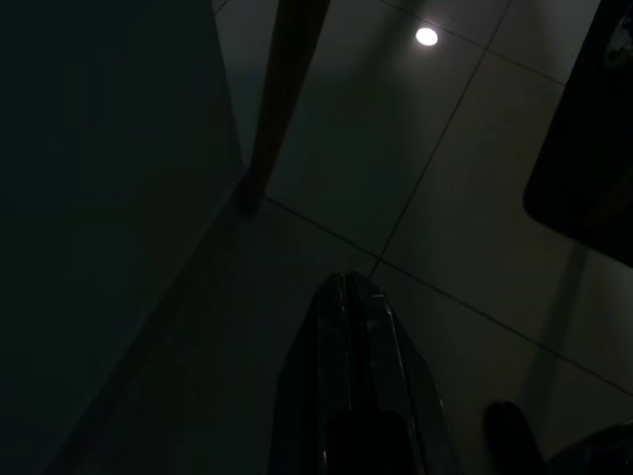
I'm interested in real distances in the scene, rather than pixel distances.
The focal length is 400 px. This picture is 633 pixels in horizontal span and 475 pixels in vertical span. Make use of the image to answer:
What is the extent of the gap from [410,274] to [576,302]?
1.107 ft

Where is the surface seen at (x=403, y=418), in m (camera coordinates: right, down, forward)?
(0.015, 0.030, 0.065)

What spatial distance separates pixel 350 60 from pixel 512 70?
1.288ft

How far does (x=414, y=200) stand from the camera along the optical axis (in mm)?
810

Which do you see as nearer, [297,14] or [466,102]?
[297,14]

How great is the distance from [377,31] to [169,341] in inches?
32.60

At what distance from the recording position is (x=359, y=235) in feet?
2.55

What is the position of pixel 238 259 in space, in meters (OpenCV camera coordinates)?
(-0.143, 0.037, 0.748)

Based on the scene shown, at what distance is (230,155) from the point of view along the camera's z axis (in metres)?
0.60

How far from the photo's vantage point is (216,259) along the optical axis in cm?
74.5

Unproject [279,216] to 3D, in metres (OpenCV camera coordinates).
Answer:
(-0.069, -0.048, 0.779)

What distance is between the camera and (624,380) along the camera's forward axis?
0.72 m

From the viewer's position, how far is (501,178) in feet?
2.76

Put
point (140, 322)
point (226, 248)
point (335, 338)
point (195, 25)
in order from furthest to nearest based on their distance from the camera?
1. point (226, 248)
2. point (140, 322)
3. point (195, 25)
4. point (335, 338)

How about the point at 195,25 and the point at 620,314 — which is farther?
the point at 620,314

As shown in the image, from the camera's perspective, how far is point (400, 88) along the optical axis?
2.918ft

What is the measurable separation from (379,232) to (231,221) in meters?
0.29

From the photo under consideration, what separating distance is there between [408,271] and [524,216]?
0.942ft

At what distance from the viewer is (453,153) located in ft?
2.79

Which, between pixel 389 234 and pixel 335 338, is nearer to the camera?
pixel 335 338

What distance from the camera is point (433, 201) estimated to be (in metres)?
0.81

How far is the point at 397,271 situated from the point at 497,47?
63.0 cm

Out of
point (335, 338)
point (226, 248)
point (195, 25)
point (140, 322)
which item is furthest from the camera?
point (226, 248)
